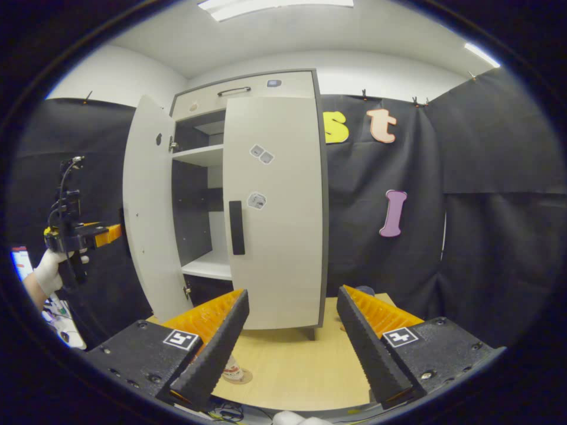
- Determine the distance from point (289, 336) to point (186, 215). Give it in m. Reply in plain English.
- Approximately 0.662 m.
- I want to know how far point (172, 218) is from the camera. Give it in m. Reply in plain English.
- 0.576 m, roughly.
- Which sits closer to the camera, point (271, 204) or point (289, 336), in this frame? Reply in plain English.
- Point (271, 204) is nearer.
- Point (258, 150) is how far from point (273, 307)? Give it in m. Reply in plain English.
- Looks like 0.484 m.
- Compute the depth of point (258, 150) in camera coordinates. Give it in m. Reply in plain English.
- Approximately 0.432 m.
